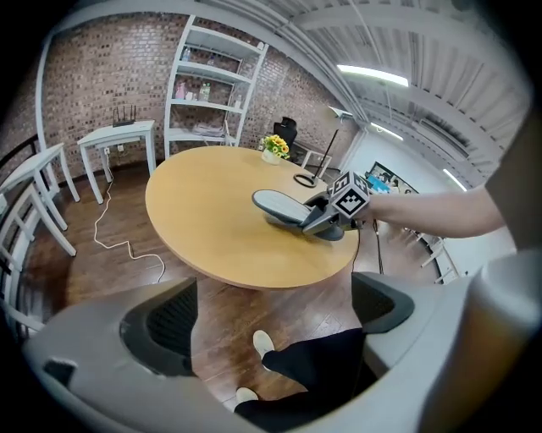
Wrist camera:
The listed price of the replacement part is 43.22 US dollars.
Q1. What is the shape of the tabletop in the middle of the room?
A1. The tabletop has a rounded, oval-like shape.

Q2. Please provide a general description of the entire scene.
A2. The scene is a wide-angle view of an indoor room with a brick-patterned wall, a dark wooden floor and strip lights on the ceiling. A wooden-topped table stands in the middle with a small pot of flowers on it, and a person's arm reaches over it holding a device marked with black and white patterns. White shelves and small white tables stand along the wall.

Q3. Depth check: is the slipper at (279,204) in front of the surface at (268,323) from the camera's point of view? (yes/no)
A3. Yes

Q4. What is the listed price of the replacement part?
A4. 43.22 US dollars

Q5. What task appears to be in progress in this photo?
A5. A person appears to be using a hand-held gripper to handle footwear on a table.

